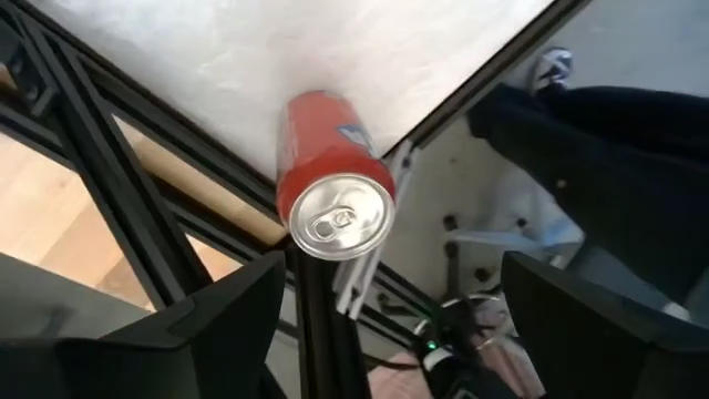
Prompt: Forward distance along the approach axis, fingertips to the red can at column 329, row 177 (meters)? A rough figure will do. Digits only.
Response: 0.08

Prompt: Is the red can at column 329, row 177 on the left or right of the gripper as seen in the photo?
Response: left

